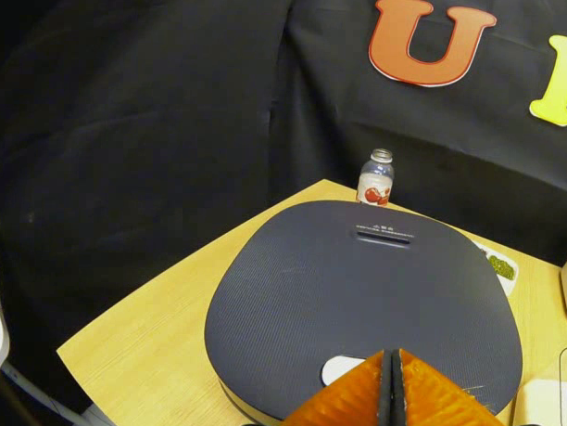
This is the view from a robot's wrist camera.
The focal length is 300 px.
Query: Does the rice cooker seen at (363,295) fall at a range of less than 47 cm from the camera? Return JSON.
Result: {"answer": true}
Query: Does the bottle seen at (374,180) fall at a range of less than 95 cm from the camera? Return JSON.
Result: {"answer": true}
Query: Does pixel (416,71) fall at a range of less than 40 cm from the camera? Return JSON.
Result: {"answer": false}
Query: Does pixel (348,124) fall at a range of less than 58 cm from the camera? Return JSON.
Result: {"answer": false}
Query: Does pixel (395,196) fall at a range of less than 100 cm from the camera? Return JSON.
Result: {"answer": true}
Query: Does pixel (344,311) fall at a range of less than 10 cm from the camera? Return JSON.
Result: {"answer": false}
